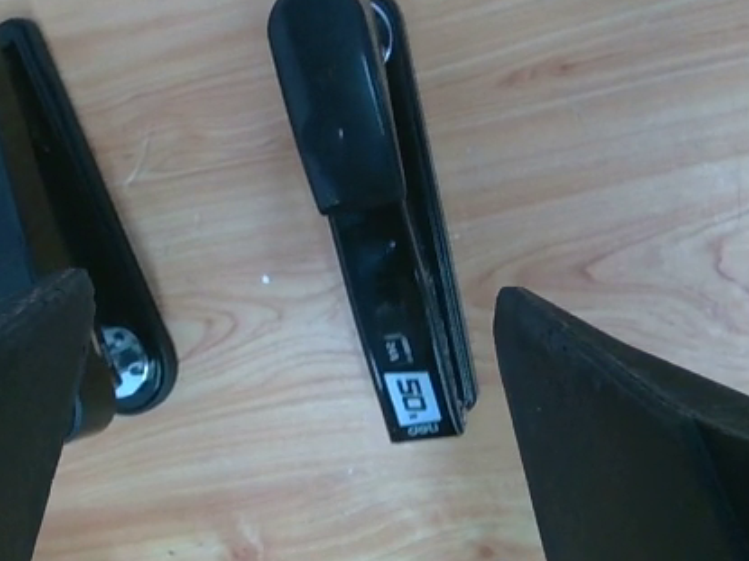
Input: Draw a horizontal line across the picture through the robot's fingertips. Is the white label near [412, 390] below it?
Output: Yes.
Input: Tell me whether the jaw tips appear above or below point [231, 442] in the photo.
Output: Above.
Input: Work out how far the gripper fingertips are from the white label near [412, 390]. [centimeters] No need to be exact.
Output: 9 cm.
